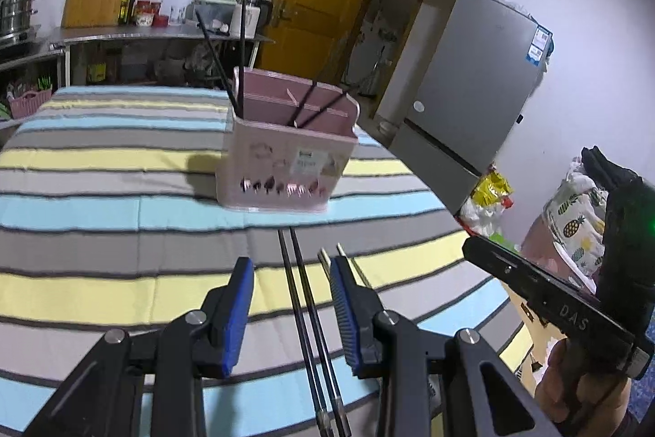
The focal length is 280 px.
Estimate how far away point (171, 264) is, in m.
0.235
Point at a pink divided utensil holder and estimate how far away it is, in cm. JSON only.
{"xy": [275, 166], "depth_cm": 30.0}
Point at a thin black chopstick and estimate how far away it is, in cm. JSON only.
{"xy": [330, 378], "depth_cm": 19.3}
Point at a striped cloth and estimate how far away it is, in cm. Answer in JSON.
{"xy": [94, 225], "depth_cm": 23.2}
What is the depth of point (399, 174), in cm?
50.6
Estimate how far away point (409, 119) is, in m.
1.246
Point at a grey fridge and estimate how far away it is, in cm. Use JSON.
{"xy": [488, 60], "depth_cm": 87.6}
